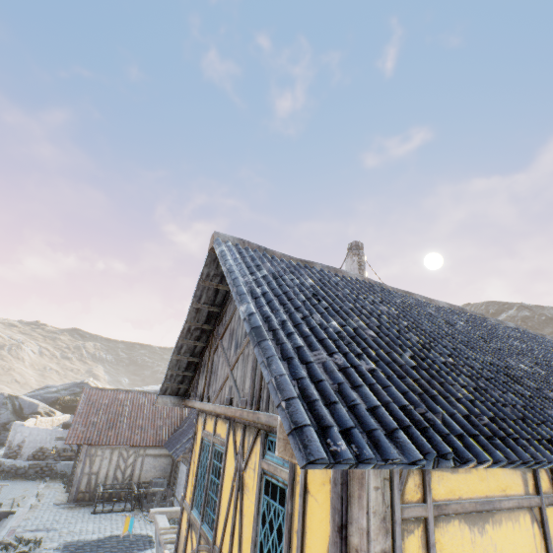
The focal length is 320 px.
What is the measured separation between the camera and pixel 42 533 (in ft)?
43.4

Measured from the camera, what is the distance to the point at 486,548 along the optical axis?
2.88m

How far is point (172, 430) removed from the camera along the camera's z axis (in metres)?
20.6

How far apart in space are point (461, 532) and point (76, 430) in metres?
21.5

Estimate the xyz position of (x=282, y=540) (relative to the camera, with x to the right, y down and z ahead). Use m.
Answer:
(0.06, 2.81, 3.25)

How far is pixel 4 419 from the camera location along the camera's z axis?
28149 millimetres

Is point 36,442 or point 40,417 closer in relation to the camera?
point 36,442

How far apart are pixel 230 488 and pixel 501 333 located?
22.3 ft

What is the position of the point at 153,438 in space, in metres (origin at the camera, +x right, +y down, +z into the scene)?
(-7.76, 10.27, 19.60)

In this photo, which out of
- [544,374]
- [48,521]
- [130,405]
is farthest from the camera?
[130,405]

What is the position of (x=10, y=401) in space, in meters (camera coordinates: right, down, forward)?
(-25.77, 12.24, 30.31)

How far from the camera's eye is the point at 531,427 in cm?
315

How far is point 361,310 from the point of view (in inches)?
190

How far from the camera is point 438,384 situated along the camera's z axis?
3226 millimetres

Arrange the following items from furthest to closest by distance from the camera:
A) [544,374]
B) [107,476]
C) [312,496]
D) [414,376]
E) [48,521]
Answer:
1. [107,476]
2. [48,521]
3. [544,374]
4. [414,376]
5. [312,496]

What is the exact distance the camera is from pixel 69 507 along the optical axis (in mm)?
16283

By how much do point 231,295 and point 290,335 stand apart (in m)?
3.24

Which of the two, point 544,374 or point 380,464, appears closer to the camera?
point 380,464

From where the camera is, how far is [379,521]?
247 cm

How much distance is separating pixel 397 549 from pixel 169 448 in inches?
751

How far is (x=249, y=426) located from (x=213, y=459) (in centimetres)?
170

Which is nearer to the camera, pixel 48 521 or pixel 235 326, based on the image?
pixel 235 326

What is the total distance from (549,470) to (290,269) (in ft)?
14.3
